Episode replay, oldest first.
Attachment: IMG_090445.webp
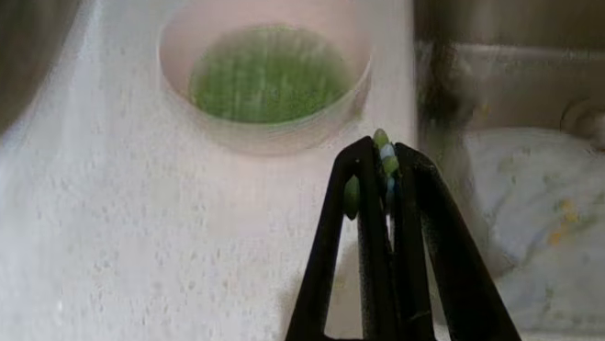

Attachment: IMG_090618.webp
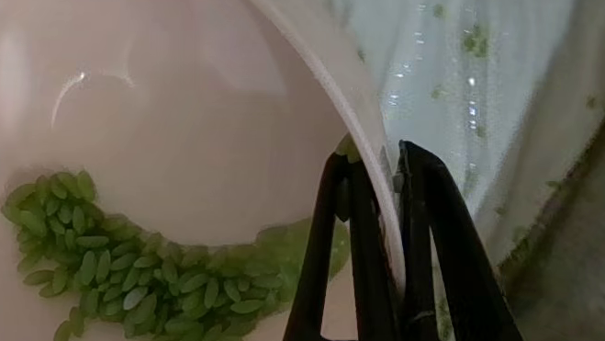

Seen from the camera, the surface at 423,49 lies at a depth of 39.4 centimeters.
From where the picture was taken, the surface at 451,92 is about 39.8 centimeters away.
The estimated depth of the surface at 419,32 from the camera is 39.2 centimeters.
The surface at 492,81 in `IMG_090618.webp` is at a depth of 38.9 centimeters.
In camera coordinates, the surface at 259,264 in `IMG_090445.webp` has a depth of 31.4 centimeters.
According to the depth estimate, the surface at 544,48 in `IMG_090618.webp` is 37.1 centimeters from the camera.
